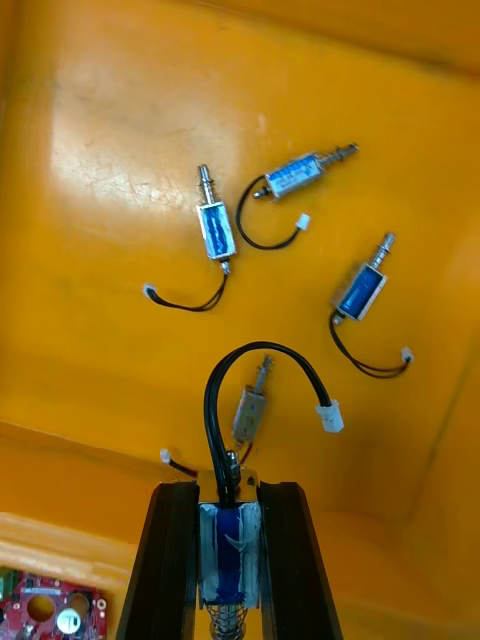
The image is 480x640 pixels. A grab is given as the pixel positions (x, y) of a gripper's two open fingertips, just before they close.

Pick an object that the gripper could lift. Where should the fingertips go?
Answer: [[312, 291], [391, 305]]

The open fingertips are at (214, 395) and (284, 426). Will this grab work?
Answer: Yes

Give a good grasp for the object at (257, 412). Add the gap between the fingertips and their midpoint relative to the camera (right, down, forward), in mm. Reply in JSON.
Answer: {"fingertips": [[230, 394], [272, 411]], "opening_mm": 28, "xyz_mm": [13, 57, 241]}

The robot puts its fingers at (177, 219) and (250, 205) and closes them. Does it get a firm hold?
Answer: Yes

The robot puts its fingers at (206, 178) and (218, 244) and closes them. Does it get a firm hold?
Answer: No

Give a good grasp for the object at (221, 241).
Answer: [[180, 220], [244, 203]]

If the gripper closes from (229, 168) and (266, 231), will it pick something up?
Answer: No

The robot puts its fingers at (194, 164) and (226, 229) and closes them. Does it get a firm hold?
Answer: No

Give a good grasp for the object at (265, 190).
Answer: [[291, 141], [317, 202]]

